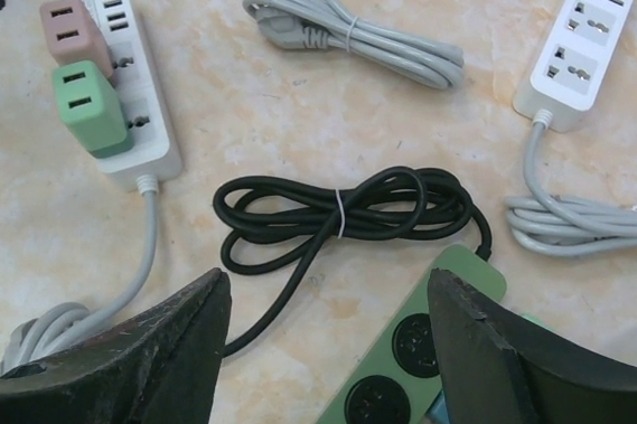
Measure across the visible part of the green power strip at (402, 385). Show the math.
Actual span ≈ 4.5 cm
Opposite edges: (365, 358), (430, 406)
Apparent span = √((430 − 365)² + (406 − 358)²) = 81 px
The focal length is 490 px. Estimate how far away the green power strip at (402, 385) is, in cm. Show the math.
Depth = focal length × actual span ÷ apparent span = 490 × 4.5 ÷ 81 = 27.2 cm
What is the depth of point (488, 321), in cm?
10.0
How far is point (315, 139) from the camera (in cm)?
35.6
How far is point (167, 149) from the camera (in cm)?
31.4
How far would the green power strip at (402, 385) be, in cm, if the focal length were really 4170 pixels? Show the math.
Depth = focal length × actual span ÷ apparent span = 4170 × 4.5 ÷ 81 = 231.7 cm
